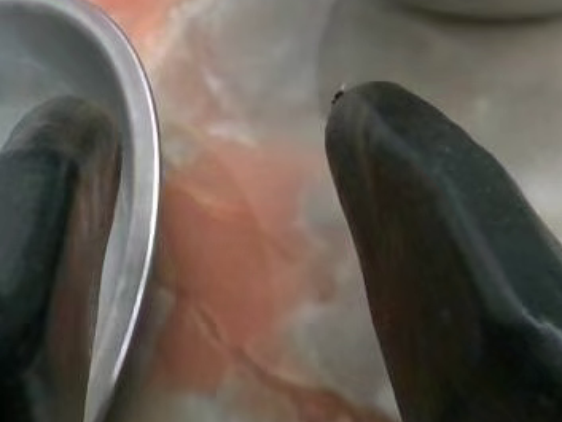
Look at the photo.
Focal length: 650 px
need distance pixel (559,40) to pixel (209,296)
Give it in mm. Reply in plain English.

Close to 86 millimetres.

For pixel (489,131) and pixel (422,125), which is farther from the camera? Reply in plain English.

That's pixel (489,131).

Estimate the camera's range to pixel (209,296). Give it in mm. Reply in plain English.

It's roughly 131 millimetres from the lens.

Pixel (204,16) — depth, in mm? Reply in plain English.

181 millimetres, roughly.

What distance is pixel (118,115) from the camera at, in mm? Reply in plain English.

Around 142 millimetres.

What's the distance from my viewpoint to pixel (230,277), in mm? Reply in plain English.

Its depth is about 132 millimetres.

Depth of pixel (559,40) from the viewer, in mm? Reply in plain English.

That's 130 millimetres.

